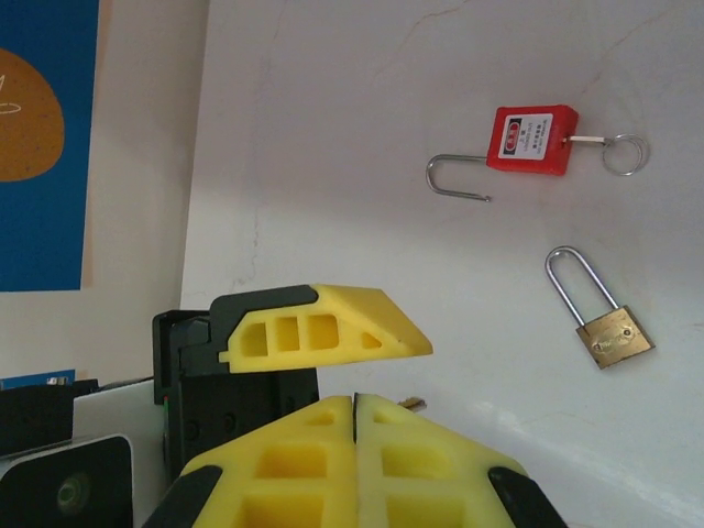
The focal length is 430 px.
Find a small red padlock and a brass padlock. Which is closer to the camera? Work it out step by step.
Small red padlock: pixel (534, 138), depth ~ 26.0 cm
Brass padlock: pixel (614, 336), depth ~ 23.6 cm
Depths: 23.6 < 26.0
Closer: brass padlock
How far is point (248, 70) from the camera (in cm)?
54.1
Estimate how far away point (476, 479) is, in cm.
6.0
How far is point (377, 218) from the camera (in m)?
0.379
